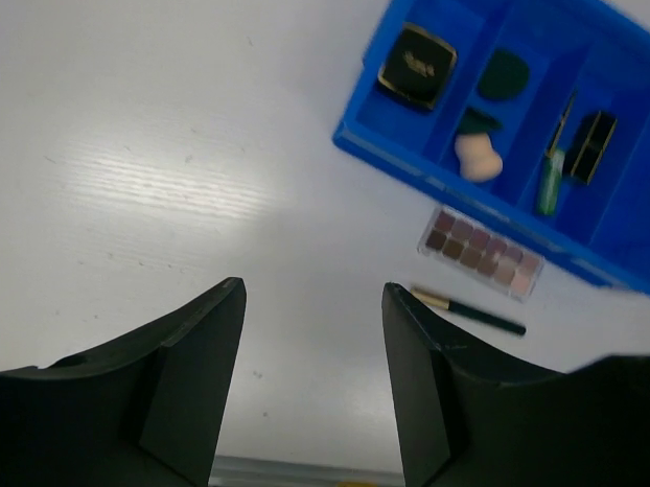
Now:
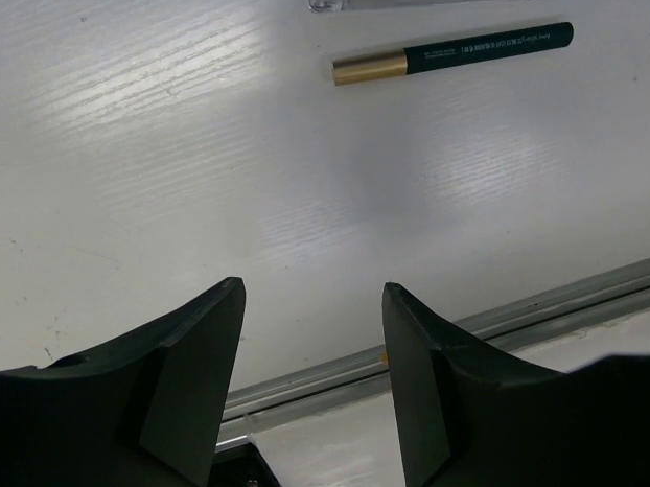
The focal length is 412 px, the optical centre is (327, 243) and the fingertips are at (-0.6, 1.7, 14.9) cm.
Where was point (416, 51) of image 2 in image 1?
[455, 303]
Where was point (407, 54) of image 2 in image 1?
[449, 302]
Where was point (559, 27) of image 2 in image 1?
[522, 326]
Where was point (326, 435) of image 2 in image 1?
out of view
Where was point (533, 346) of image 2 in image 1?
out of view
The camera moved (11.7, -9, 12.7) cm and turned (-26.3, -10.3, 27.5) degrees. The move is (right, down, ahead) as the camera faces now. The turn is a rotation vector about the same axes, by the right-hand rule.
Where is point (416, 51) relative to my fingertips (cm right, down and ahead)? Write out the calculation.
In image 1: (455, 303)
Lens distortion: small
Corrected for the turn = (455, 303) rotated by (26.3, 10.3, -27.5) degrees = (521, 14)
Disparity in x = 521 - 416 = 105 px
Pixels from centre = 521 - 327 = 194 px
Depth = (focal length * move right - pixels from centre * move ahead) / disparity = (412 * 11.7 - 194 * 12.7) / 105 = (4820.4 - 2463.8) / 105 = 2356.6 / 105 = 22.4 cm
Right of the camera = (x - centre x) * depth / focal length = (416 - 327) * 22.4 / 412 = 4.8 cm
Down from the camera = (y - centre y) * depth / focal length = (51 - 243) * 22.4 / 412 = -10.4 cm
From the fingertips = (right, down, depth) - fingertips = (4.8, -10.4, 22.4) - (-0.6, 1.7, 14.9) = (5.4, -12.1, 7.5) cm
Is that point where the fingertips would close? no
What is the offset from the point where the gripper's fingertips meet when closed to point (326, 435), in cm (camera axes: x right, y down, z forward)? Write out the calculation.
In image 1: out of view, so can't triangulate
Depth: about 34.7 cm
Right of the camera: about 0.0 cm
Down from the camera: about 16.3 cm
From the fingertips = (right, down, depth) - fingertips = (0.0, 16.3, 34.7) - (-0.6, 1.7, 14.9) = (0.6, 14.6, 19.8) cm
Is that point where the fingertips would close? no
